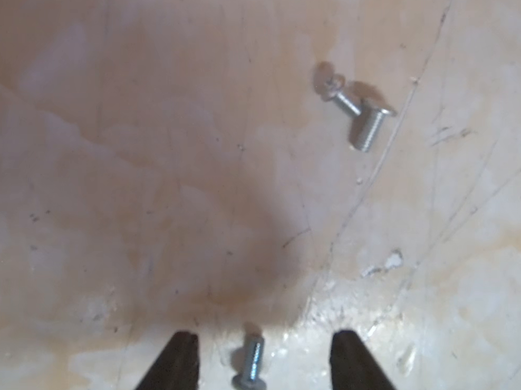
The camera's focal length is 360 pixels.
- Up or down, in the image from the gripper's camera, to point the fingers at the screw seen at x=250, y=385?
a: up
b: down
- b: down
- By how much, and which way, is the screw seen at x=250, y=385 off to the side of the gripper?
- Left: 0.4 centimetres
